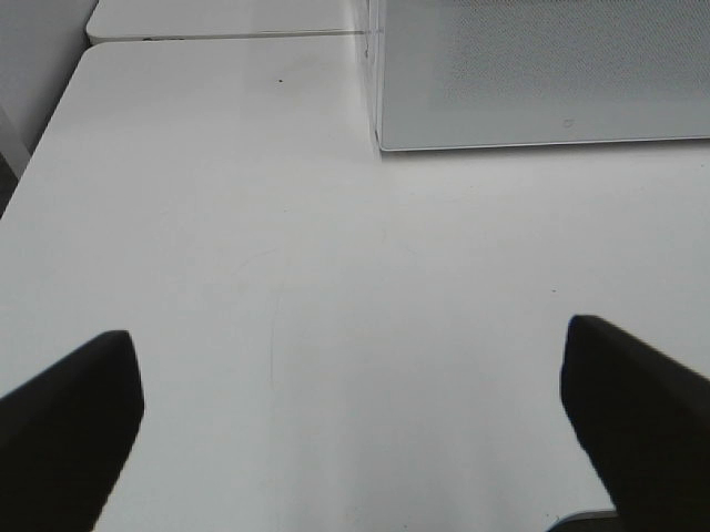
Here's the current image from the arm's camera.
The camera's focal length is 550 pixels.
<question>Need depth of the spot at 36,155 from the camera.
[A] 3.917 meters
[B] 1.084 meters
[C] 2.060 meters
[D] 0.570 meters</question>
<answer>D</answer>
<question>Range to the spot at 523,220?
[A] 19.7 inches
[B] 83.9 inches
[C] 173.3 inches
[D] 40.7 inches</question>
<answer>A</answer>
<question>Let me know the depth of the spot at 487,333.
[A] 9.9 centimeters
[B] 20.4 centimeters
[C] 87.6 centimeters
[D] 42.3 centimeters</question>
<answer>D</answer>
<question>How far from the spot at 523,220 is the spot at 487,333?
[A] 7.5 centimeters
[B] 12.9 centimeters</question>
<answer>B</answer>
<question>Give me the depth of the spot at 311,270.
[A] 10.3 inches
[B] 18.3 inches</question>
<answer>B</answer>
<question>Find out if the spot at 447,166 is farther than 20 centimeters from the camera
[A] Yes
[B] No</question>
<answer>A</answer>
